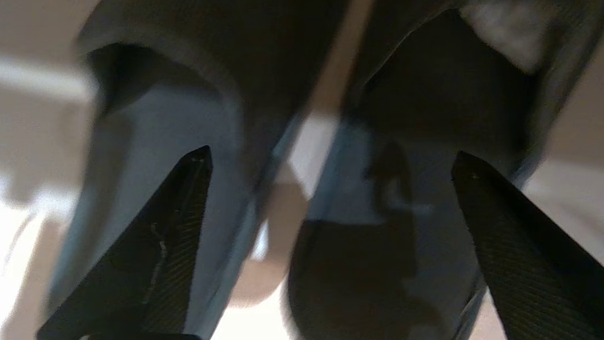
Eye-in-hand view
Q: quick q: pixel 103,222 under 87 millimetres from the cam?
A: No
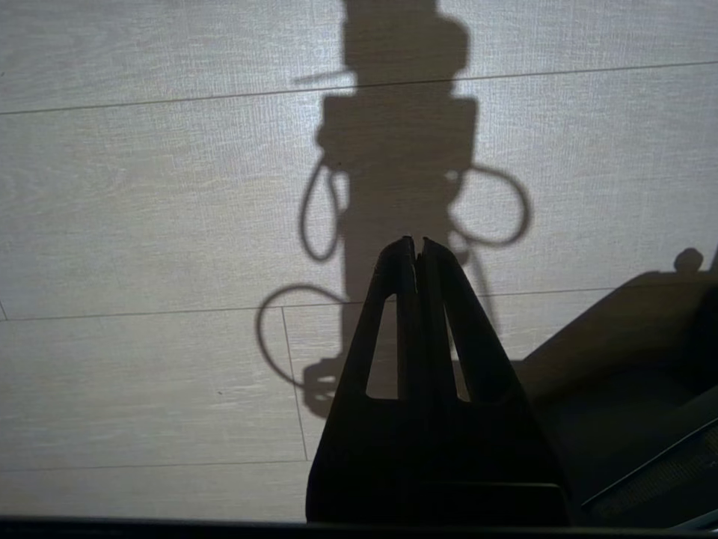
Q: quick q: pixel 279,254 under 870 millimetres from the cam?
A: Yes
